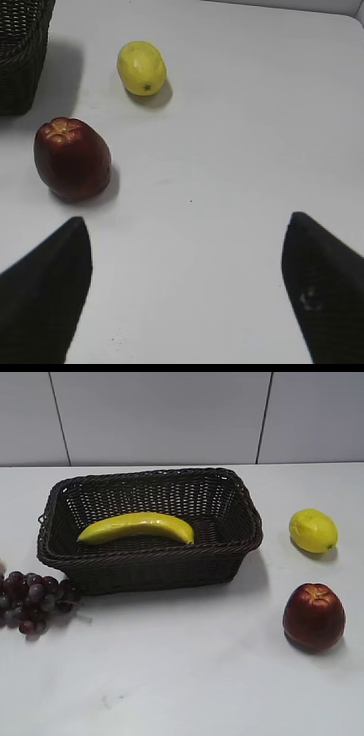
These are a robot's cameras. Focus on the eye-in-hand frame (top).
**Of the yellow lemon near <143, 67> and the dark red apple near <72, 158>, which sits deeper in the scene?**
the yellow lemon

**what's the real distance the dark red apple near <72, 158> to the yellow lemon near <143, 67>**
15.5 cm

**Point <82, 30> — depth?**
57.0 cm

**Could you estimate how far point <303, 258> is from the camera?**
10.4 cm

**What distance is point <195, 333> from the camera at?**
31.6 cm

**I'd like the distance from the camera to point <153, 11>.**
61.1 cm

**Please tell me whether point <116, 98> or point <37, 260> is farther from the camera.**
point <116, 98>

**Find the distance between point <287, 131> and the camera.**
45.9 cm

